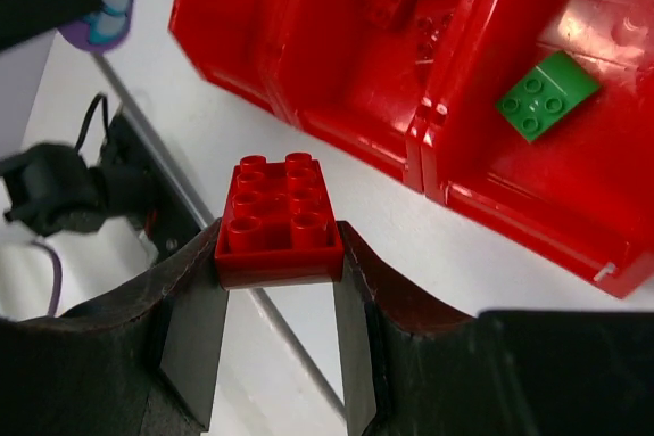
- Is the green lego @ column 546, row 97 to the left or right of the tray @ column 256, row 27 in the image?
= right
- Is the green lego @ column 546, row 97 narrow enough for a 1.5 centimetres grip?
= no
- Is the tray @ column 256, row 27 a place that the green lego @ column 546, row 97 reaches by moving closer to the camera or farther from the camera?
= farther
